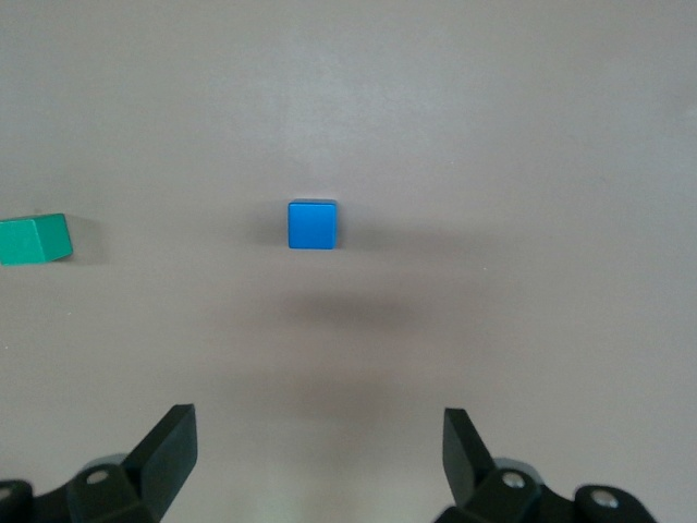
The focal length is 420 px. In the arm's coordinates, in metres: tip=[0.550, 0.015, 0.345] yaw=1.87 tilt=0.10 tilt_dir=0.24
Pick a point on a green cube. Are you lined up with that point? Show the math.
Green cube: pixel (33, 239)
Going straight down, the gripper lands at: (340, 251)
Error right in the picture: about -0.332 m
Error up in the picture: about 0.027 m
Picture right, in the arm's axes = (cos(yaw), sin(yaw)) = (cos(1.87), sin(1.87)) = (-0.295, 0.956)
Picture up, in the arm's axes = (-sin(yaw), cos(yaw)) = (-0.956, -0.295)
Move = error right * picture right + error up * picture up = -0.332 * (-0.295, 0.956) + 0.027 * (-0.956, -0.295) = (0.072, -0.325) m
Goal = tip + move = (0.550, 0.015) + (0.072, -0.325) = (0.622, -0.310) m
Length of the move = sqrt(0.072^2 + (-0.325)^2) = 0.333 m
Lined up (within 0.02 m)? 0.333 >= 0.02, so no
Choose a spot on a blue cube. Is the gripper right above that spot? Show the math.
Blue cube: pixel (314, 226)
Going straight down, the gripper lands at: (340, 251)
Error right in the picture: about -0.027 m
Error up in the picture: about 0.038 m
Picture right, in the arm's axes = (cos(yaw), sin(yaw)) = (cos(1.87), sin(1.87)) = (-0.295, 0.956)
Picture up, in the arm's axes = (-sin(yaw), cos(yaw)) = (-0.956, -0.295)
Move = error right * picture right + error up * picture up = -0.027 * (-0.295, 0.956) + 0.038 * (-0.956, -0.295) = (-0.028, -0.037) m
Goal = tip + move = (0.550, 0.015) + (-0.028, -0.037) = (0.522, -0.022) m
Length of the move = sqrt((-0.028)^2 + (-0.037)^2) = 0.046 m
Lined up (within 0.02 m)? 0.046 >= 0.02, so no
